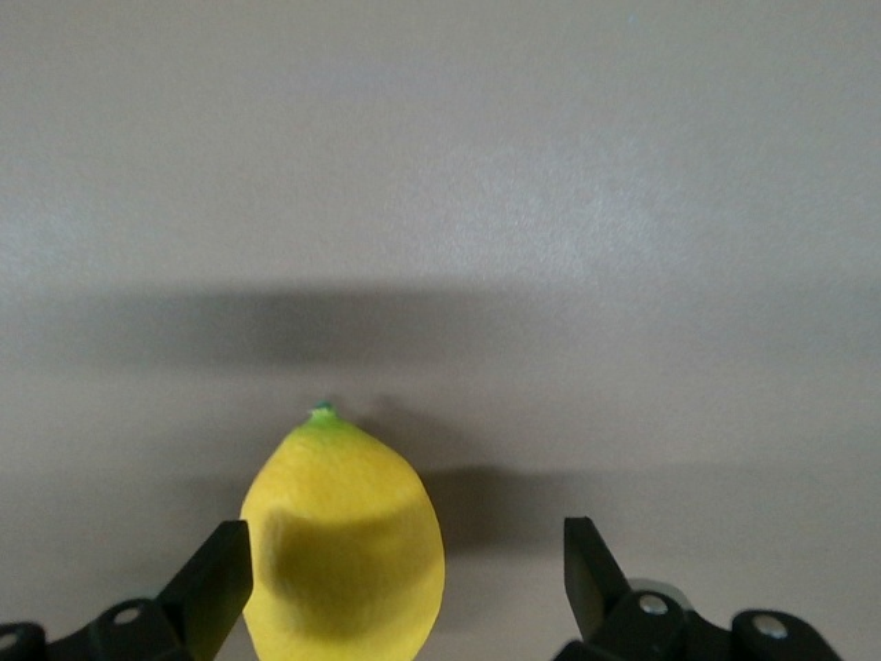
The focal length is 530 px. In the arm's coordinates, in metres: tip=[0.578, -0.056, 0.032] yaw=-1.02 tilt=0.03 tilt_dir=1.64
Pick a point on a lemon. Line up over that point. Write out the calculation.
Lemon: at (347, 536)
Spot straight below the gripper: (408, 526)
Gap right in the picture ≈ -0.016 m
Gap up in the picture ≈ 0.003 m
Picture right, in the arm's axes = (cos(yaw), sin(yaw)) = (cos(-1.02), sin(-1.02)) = (0.523, -0.852)
Picture up, in the arm's axes = (-sin(yaw), cos(yaw)) = (0.852, 0.523)
Move = gap right · picture right + gap up · picture up = -0.016 · (0.523, -0.852) + 0.003 · (0.852, 0.523) = (-0.006, 0.015) m
Goal = tip + move = (0.578, -0.056) + (-0.006, 0.015) = (0.572, -0.041) m
Distance to move = √((-0.006)² + 0.015²) = 0.016 m
Lined up to begin with (within 0.02 m)? 0.016 < 0.02, so yes
